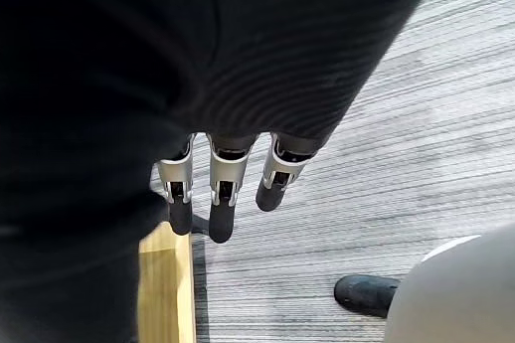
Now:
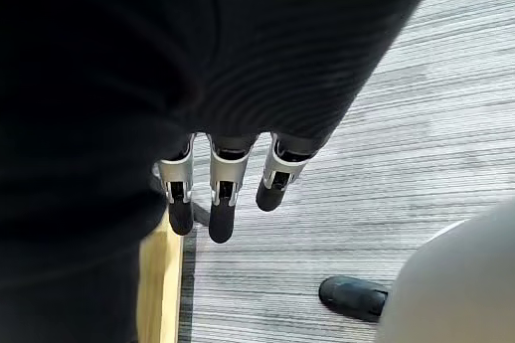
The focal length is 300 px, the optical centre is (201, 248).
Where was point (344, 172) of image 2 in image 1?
[347, 169]
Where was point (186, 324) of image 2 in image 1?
[203, 337]
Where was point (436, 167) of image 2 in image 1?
[443, 154]
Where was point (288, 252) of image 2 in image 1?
[299, 255]
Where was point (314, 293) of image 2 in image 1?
[329, 295]
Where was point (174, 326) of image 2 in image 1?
[192, 340]
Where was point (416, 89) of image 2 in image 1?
[414, 77]
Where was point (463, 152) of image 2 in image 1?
[469, 136]
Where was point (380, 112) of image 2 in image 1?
[379, 104]
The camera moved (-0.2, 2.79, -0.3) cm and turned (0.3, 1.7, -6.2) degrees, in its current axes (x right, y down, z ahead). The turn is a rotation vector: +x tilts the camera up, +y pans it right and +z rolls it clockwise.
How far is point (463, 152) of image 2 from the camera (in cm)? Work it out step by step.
Same point in image 1: (469, 136)
Lens distortion: small
Without the rotation = (469, 136) rotated by (-0.3, -1.7, 6.2) degrees = (463, 169)
Shift in y = 169 - 152 = 17 px
Pixels from centre = 169 - 248 = -79 px
Depth = (focal length * move down - pixels from centre * move ahead) / shift = (300 * 2.79 - (-79) * (-0.3)) / 17 = (837 - 23.7) / 17 = 813.3 / 17 = 47.8 cm
